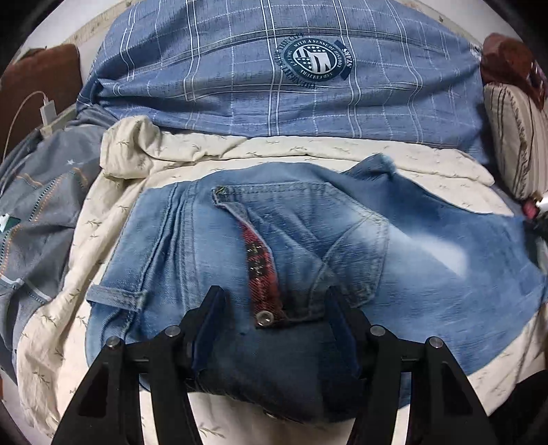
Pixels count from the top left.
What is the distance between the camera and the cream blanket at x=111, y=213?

Approximately 21.5 cm.

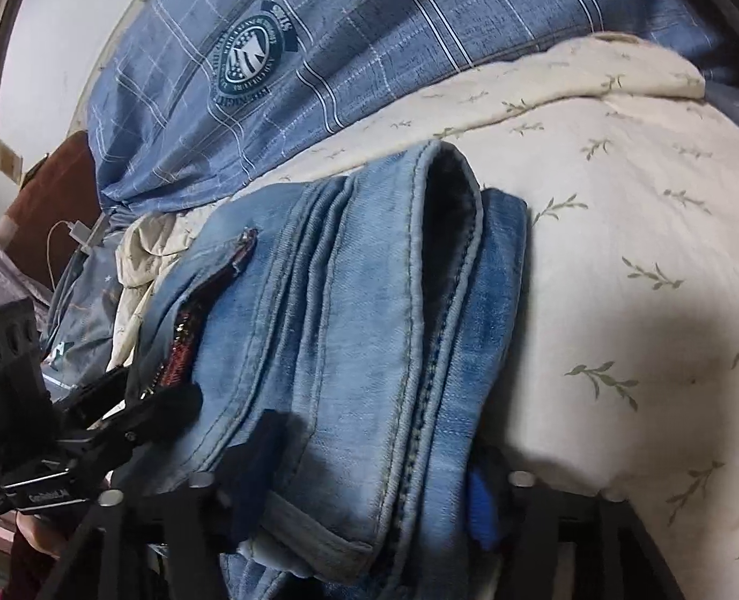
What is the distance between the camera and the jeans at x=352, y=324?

Approximately 10.4 cm.

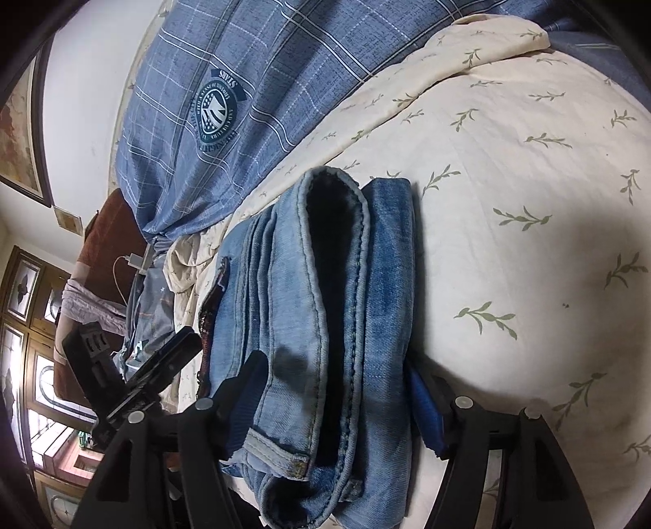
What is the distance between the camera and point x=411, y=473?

Approximately 8.4 cm.

